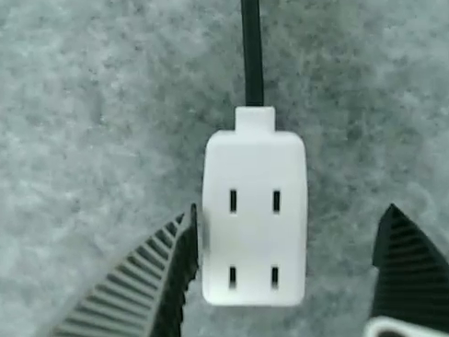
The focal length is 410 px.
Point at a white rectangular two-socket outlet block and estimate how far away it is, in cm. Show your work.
Pixel: (255, 175)
Endpoints: (253, 108), (253, 305)
Size in pixels = 305 - 108 = 197 px
True size ~ 5.3 cm
Depth = focal length * true size / size in pixels = 410 * 5.3 / 197 = 11.0 cm
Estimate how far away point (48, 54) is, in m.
0.13
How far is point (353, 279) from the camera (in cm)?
13.9
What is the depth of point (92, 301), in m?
0.09
